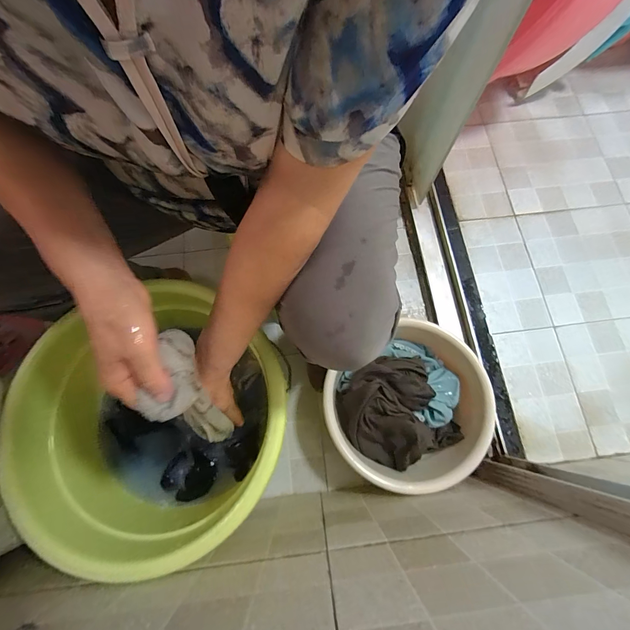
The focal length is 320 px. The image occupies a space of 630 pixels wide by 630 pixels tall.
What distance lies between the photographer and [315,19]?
0.551ft

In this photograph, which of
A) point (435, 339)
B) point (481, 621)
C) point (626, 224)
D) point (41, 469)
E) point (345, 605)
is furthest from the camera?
point (626, 224)

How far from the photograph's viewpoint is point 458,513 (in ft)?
1.53

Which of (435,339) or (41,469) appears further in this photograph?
(435,339)

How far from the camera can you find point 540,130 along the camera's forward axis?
0.91 m

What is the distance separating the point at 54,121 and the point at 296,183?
175mm

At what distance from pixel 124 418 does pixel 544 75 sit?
50.68 inches

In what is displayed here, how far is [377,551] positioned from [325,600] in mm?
106

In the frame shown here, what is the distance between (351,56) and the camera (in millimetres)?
169

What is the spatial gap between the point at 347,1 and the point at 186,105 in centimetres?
11.6

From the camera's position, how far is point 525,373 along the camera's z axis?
0.72 metres

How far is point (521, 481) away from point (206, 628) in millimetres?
492

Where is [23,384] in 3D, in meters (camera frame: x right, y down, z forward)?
(-0.385, 0.092, 0.417)

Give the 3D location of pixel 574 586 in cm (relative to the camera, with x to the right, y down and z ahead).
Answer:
(21.9, 22.9, 27.1)

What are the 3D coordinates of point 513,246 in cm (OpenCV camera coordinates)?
(50.7, -17.5, 81.9)

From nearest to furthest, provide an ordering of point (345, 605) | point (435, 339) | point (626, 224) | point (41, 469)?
point (345, 605) < point (41, 469) < point (435, 339) < point (626, 224)

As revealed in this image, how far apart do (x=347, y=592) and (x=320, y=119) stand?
1.309 ft

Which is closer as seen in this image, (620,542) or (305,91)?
(305,91)

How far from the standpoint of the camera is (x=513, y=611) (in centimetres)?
25.0

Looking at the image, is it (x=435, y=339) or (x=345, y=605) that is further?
(x=435, y=339)

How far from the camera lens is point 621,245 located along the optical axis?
81.1 centimetres

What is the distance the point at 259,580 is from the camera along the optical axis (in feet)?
1.12

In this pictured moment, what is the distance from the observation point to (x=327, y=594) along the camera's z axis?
0.30m
